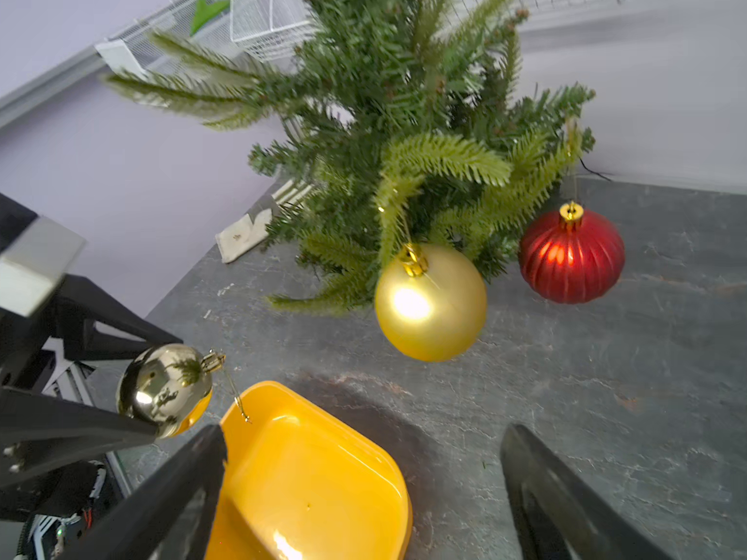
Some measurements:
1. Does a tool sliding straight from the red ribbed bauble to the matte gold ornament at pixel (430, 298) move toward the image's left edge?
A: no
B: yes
B: yes
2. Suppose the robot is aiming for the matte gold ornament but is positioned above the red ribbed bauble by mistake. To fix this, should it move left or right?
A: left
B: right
A: left
